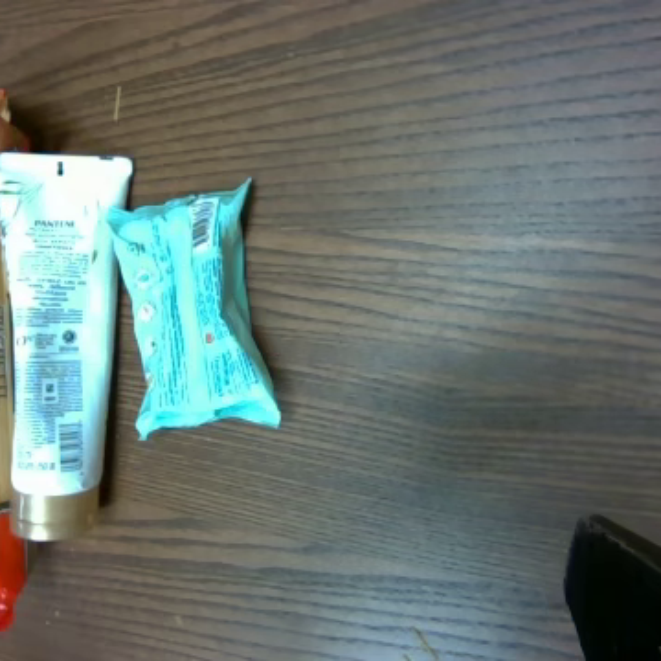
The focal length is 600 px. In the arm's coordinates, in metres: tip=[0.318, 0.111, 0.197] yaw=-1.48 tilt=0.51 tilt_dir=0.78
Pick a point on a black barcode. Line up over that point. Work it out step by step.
Black barcode: at (70, 430)
Where the gripper would land: (422, 384)
Error right in the image ≈ -0.183 m
Error up in the image ≈ -0.031 m
Image right, in the arm's axes = (cos(yaw), sin(yaw)) = (cos(-1.48), sin(-1.48)) = (0.091, -0.996)
Image up, in the arm's axes = (-sin(yaw), cos(yaw)) = (0.996, 0.091)
Move = error right × image right + error up × image up = -0.183 × (0.091, -0.996) + (-0.031) × (0.996, 0.091) = (-0.048, 0.179) m
New position = tip + move = (0.318, 0.111) + (-0.048, 0.179) = (0.270, 0.290) m
Distance to move = √((-0.048)² + 0.179²) = 0.185 m
Lined up before the move (within 0.02 m)? 0.185 ≥ 0.02, so no
